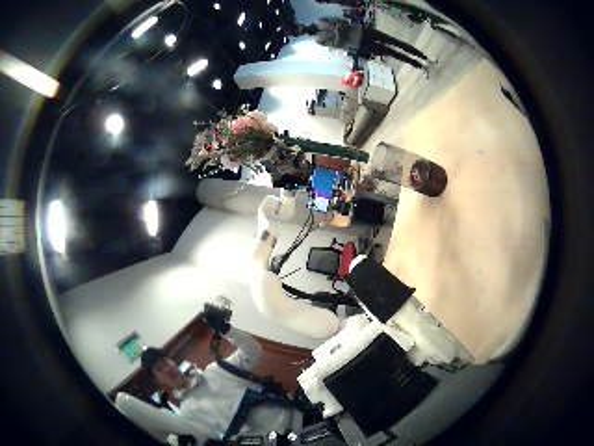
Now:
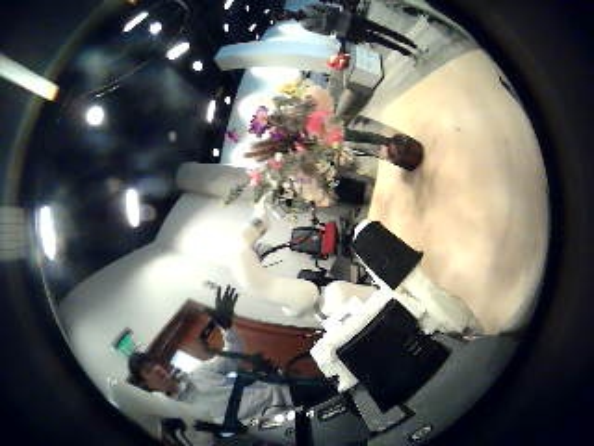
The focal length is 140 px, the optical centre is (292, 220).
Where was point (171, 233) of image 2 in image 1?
[188, 245]
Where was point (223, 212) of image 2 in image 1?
[240, 228]
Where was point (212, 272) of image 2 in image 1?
[226, 287]
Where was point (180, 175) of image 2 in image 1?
[201, 190]
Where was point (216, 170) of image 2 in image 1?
[235, 186]
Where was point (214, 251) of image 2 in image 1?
[230, 267]
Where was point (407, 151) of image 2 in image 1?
[429, 176]
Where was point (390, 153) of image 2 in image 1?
[413, 179]
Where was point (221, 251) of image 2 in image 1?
[237, 267]
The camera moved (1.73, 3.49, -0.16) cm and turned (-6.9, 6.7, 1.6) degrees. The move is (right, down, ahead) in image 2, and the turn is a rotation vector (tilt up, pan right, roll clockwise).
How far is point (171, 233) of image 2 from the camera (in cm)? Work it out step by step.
Match in image 1: (188, 245)
Lens distortion: too large to triangulate
Depth ≈ 201.5 cm
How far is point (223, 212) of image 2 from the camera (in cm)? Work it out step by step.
Match in image 1: (240, 228)
Lens distortion: small
Without the rotation = (240, 228) rotated by (6.9, -6.7, -1.6) degrees = (220, 213)
Parallax in x = 220 - 223 = -3 px, too small to triangulate
Depth ≈ 247.9 cm
